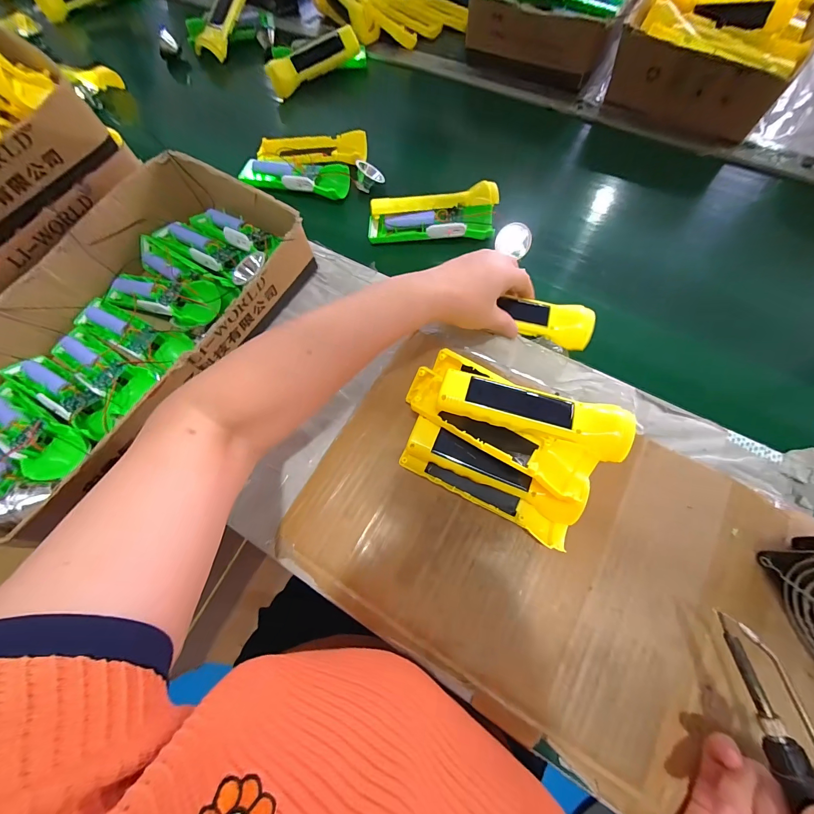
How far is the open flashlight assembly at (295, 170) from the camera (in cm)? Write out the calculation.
Endpoints: (240, 170), (365, 160)
Real size: about 18.5 cm
Size in the image = sqrt((365 - 240)^2 + (170 - 160)^2) = 125 px
Focal length: about 350 px
Depth = focal length * real size / size in the image = 350 * 18.5 / 125 = 51.8 cm
